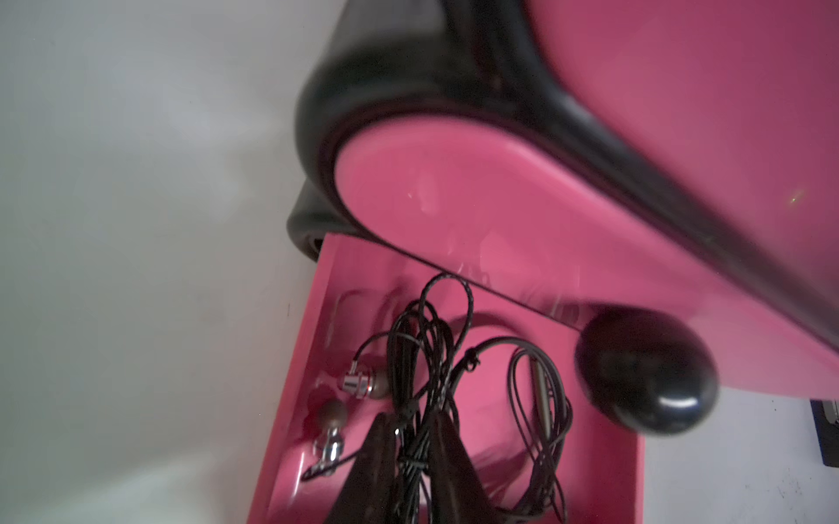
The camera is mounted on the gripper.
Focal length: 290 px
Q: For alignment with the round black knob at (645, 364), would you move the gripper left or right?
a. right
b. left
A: a.
